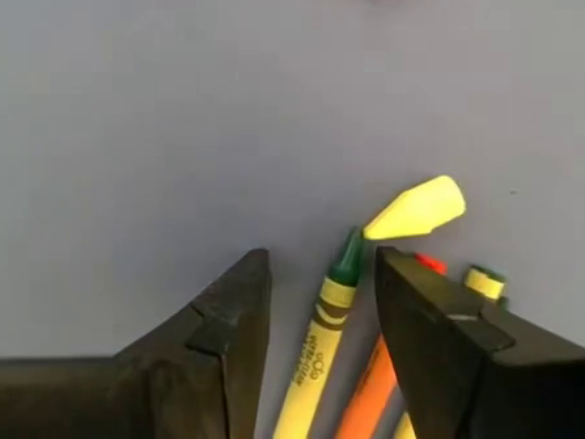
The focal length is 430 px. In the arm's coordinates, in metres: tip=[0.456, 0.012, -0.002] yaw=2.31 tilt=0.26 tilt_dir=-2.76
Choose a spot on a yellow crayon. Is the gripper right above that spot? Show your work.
Yellow crayon: at (321, 328)
Going straight down, the gripper lands at: (320, 274)
Offset right in the picture ≈ -0.001 m
Offset up in the picture ≈ -0.013 m
Picture right, in the arm's axes = (cos(yaw), sin(yaw)) = (cos(2.31), sin(2.31)) = (-0.674, 0.739)
Picture up, in the arm's axes = (-sin(yaw), cos(yaw)) = (-0.739, -0.674)
Move = offset right × picture right + offset up × picture up = -0.001 × (-0.674, 0.739) + (-0.013) × (-0.739, -0.674) = (0.010, 0.008) m
New position = tip + move = (0.456, 0.012) + (0.010, 0.008) = (0.466, 0.020) m
Distance to move = √(0.010² + 0.008²) = 0.013 m
Lined up (within 0.02 m)? 0.013 < 0.02, so yes
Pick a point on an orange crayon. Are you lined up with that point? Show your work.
Orange crayon: at (363, 391)
Going straight down, the gripper lands at: (320, 274)
Offset right in the picture ≈ 0.011 m
Offset up in the picture ≈ -0.032 m
Picture right, in the arm's axes = (cos(yaw), sin(yaw)) = (cos(2.31), sin(2.31)) = (-0.674, 0.739)
Picture up, in the arm's axes = (-sin(yaw), cos(yaw)) = (-0.739, -0.674)
Move = offset right × picture right + offset up × picture up = 0.011 × (-0.674, 0.739) + (-0.032) × (-0.739, -0.674) = (0.016, 0.030) m
New position = tip + move = (0.456, 0.012) + (0.016, 0.030) = (0.472, 0.042) m
Distance to move = √(0.016² + 0.030²) = 0.034 m
Lined up (within 0.02 m)? 0.034 ≥ 0.02, so no
